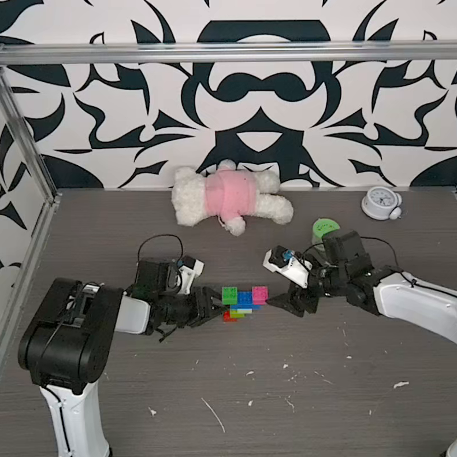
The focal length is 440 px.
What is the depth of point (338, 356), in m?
0.926
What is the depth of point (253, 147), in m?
1.179
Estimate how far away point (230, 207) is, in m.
1.104
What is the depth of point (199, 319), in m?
0.896
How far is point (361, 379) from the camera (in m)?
0.893
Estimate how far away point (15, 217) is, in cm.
111.2
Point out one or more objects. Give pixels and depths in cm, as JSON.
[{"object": "white teddy bear pink shirt", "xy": [230, 193], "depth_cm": 109.5}, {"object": "white alarm clock", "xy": [381, 202], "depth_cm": 116.0}]
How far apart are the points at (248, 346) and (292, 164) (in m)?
0.537
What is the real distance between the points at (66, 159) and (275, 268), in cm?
71.0
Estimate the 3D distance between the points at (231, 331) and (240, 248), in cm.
23.7
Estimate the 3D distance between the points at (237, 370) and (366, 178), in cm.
66.9
